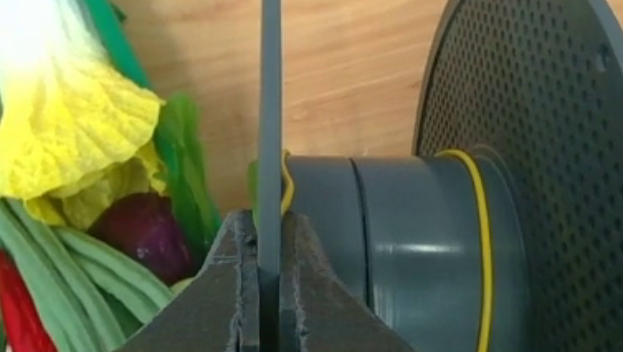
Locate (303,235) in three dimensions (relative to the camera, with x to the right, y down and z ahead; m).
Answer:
(-0.002, 0.010, 0.127)

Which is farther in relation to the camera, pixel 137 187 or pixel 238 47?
pixel 238 47

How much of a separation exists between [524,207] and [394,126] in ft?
0.86

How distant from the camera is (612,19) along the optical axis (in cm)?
13.8

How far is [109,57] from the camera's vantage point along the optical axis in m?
0.42

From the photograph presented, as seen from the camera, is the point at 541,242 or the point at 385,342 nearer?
the point at 385,342

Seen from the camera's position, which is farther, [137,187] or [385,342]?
[137,187]

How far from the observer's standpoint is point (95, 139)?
34.8 cm

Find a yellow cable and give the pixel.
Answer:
[485, 252]

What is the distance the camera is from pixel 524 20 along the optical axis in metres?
0.17

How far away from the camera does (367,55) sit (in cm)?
44.1

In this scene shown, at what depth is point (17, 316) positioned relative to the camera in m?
0.37

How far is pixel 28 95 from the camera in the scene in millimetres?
380

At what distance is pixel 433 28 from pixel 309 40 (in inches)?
3.06

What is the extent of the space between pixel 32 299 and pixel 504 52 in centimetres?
29.2

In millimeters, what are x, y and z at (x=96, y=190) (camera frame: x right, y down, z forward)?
(-122, 8, 400)

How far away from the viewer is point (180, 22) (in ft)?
1.58

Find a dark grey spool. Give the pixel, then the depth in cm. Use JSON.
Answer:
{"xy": [539, 152], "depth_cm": 16.1}

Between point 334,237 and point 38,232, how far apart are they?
0.788 feet
